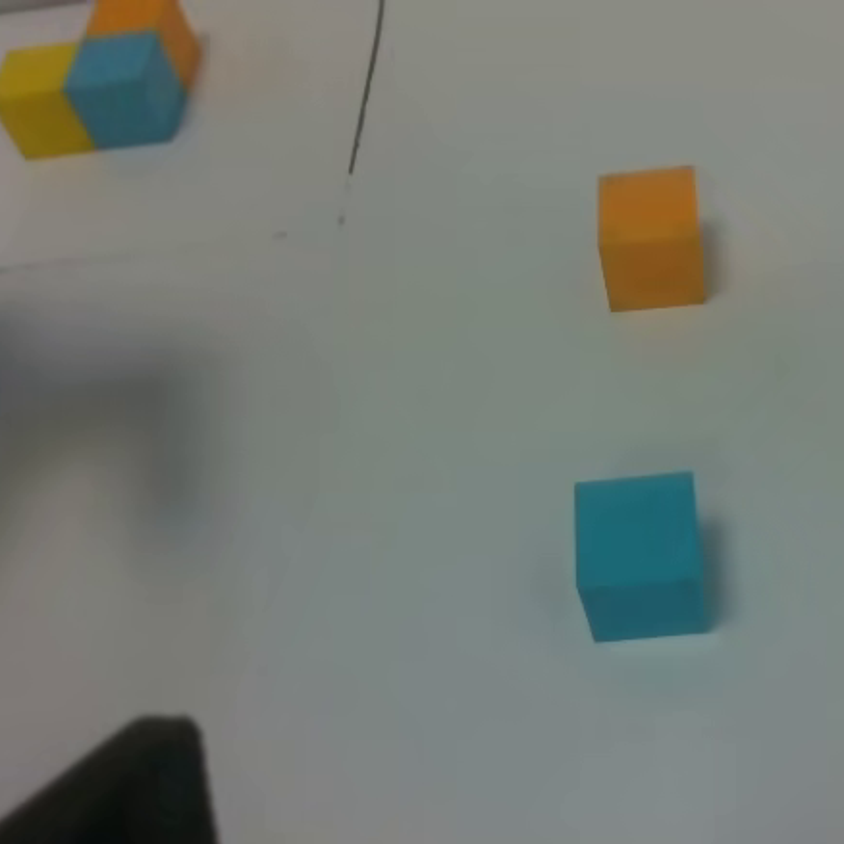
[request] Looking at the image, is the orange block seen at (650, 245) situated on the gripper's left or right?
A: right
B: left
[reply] A
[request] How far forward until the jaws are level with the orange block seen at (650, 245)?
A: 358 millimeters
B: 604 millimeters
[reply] A
